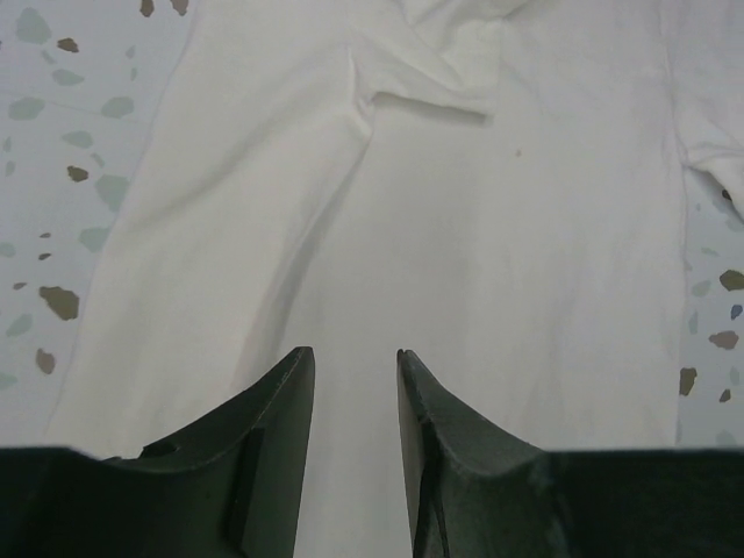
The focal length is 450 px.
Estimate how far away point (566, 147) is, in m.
0.30
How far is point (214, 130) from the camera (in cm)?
27.0
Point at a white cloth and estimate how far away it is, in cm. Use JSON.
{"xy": [505, 247], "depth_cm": 27.9}
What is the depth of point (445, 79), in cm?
29.4
